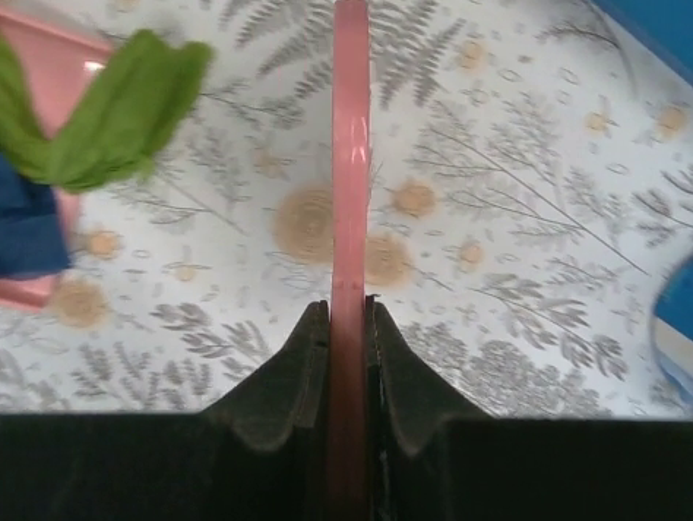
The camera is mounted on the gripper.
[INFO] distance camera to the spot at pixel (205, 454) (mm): 33
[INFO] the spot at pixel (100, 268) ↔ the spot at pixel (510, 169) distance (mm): 233
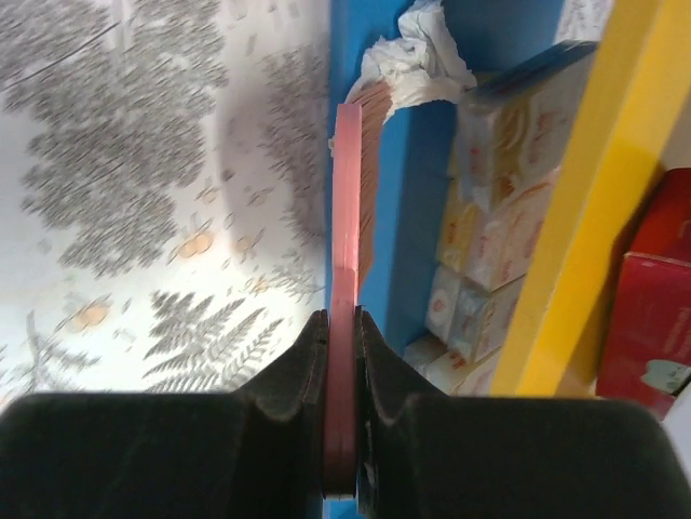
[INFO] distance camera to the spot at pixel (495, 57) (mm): 284
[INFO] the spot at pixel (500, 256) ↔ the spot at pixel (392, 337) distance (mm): 114
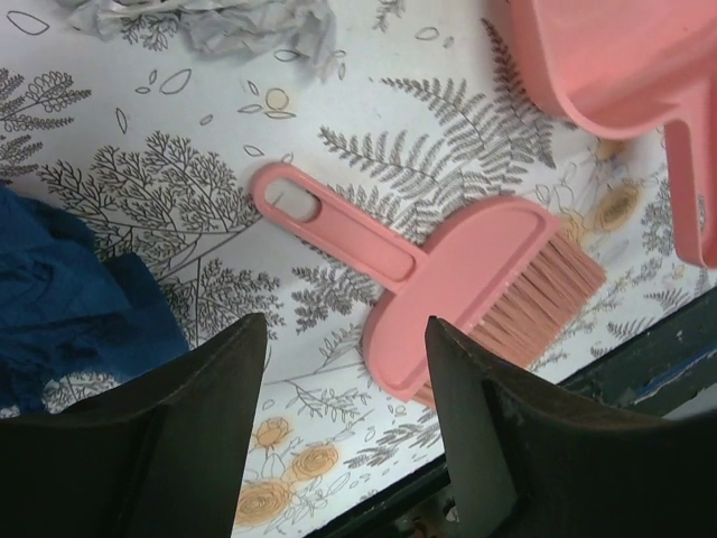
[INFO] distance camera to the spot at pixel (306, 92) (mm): 151
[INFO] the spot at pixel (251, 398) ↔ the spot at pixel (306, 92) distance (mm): 102
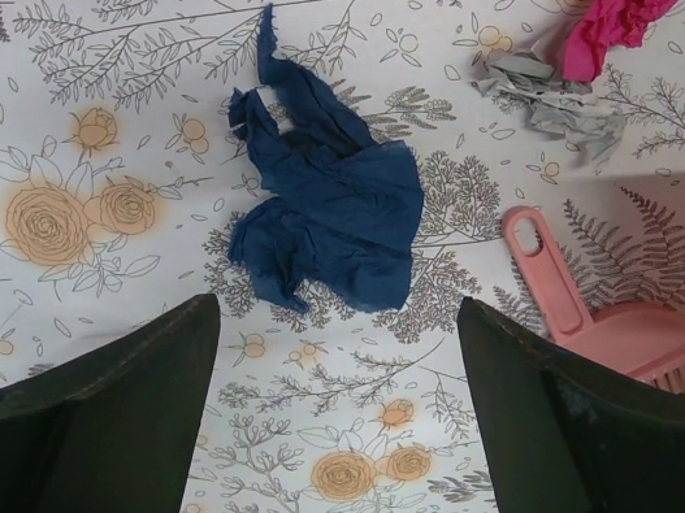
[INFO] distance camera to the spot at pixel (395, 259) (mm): 255
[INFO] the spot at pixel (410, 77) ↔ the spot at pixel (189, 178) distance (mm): 115
